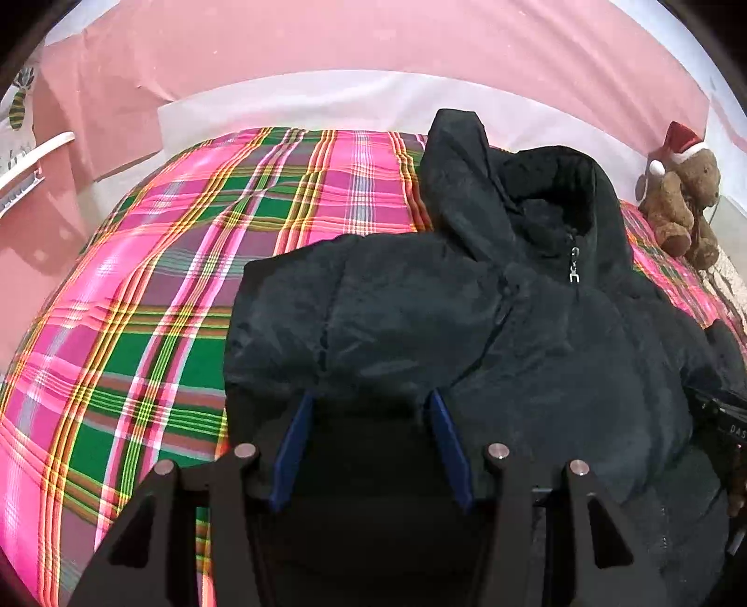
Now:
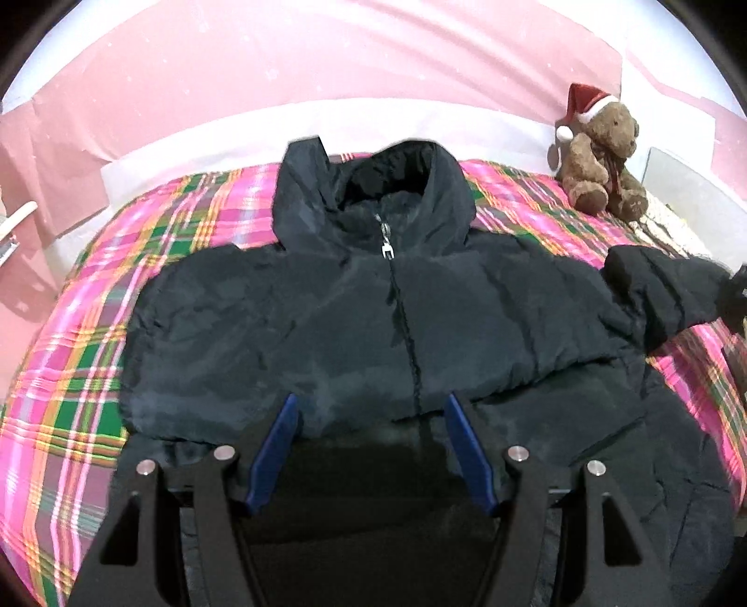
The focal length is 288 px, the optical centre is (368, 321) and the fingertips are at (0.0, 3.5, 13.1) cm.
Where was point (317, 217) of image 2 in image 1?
[501, 215]
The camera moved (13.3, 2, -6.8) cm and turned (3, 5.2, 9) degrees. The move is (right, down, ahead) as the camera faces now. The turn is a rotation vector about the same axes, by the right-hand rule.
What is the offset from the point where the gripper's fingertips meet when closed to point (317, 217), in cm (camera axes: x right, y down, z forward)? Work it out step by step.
In image 1: (501, 215)
Lens distortion: too large to triangulate
Depth ≈ 29.6 cm
Right of the camera ≈ -5.6 cm
Down from the camera ≈ -11.3 cm
From the fingertips = (right, down, depth) - fingertips = (-5.6, -11.3, 29.6) - (0.0, 3.5, 13.1) = (-5.6, -14.8, 16.5) cm
Between the fingers? no
